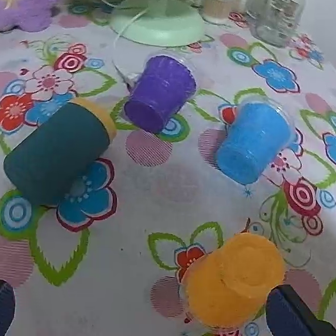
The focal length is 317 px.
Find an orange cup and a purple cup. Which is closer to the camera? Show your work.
Orange cup: at (233, 281), depth ≈ 20.3 cm
Purple cup: at (160, 93), depth ≈ 33.3 cm
Comparison: 20.3 < 33.3
Closer to the camera: orange cup
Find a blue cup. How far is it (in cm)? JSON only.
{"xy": [253, 142], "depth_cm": 30.6}
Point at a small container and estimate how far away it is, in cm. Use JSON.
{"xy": [217, 1], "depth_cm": 49.8}
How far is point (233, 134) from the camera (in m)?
0.319
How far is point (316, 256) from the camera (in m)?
0.302
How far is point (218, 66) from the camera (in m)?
0.459
